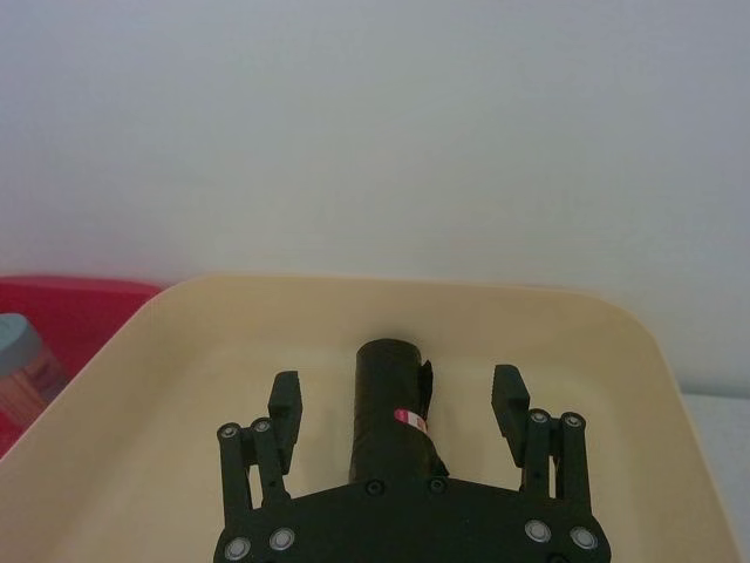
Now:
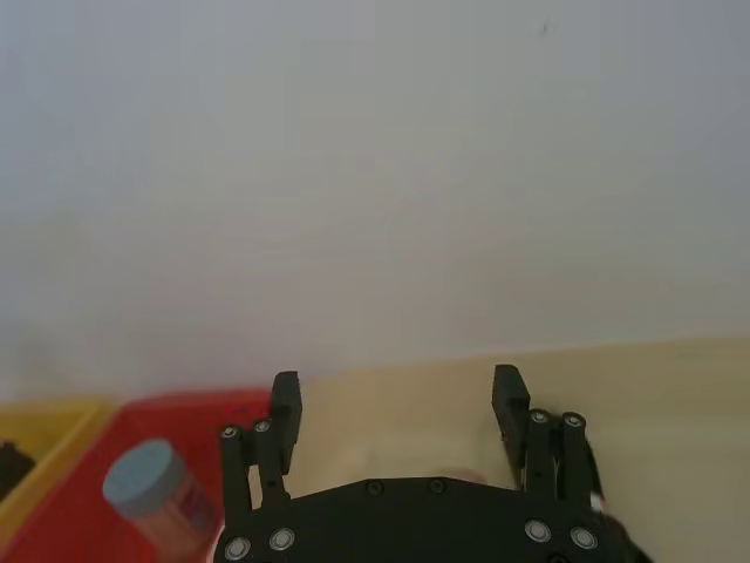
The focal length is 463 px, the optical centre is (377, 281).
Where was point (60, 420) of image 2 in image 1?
out of view
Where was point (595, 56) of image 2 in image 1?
out of view
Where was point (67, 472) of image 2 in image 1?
out of view
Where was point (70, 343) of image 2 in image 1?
out of view
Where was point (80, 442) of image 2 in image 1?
out of view
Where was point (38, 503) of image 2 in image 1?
out of view
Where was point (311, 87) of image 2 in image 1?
out of view
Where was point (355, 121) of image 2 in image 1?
out of view
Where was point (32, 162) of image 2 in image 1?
out of view
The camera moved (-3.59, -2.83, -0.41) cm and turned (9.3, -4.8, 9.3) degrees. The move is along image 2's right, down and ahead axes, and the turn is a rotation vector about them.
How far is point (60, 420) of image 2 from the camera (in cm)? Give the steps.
Same point in image 1: out of view, so can't triangulate
Depth by eye ≈ 52.0 cm
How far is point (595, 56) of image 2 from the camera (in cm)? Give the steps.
Same point in image 1: out of view, so can't triangulate
Depth by eye ≈ 26.4 cm
